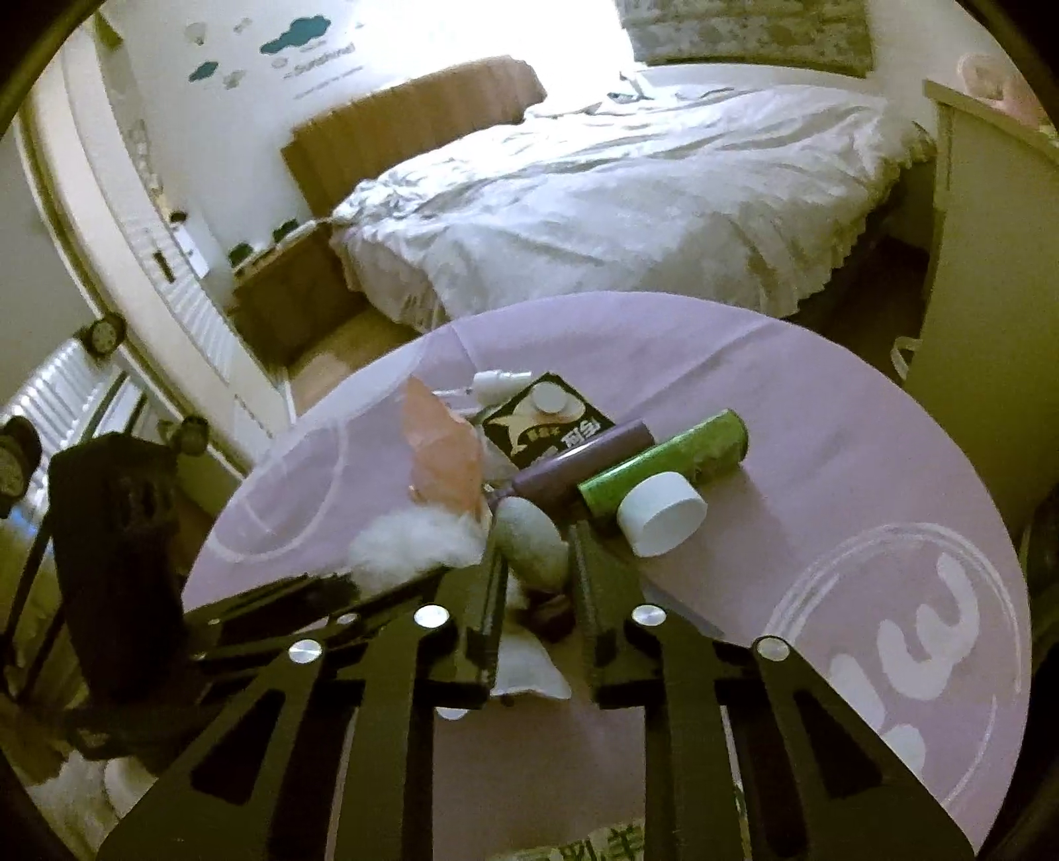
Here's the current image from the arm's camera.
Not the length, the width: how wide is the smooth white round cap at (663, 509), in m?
~0.036 meters

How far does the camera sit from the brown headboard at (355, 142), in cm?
~161.5 centimeters

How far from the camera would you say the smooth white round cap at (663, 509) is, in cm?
~15.9 centimeters

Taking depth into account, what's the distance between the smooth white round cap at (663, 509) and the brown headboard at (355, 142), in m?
~2.412 meters

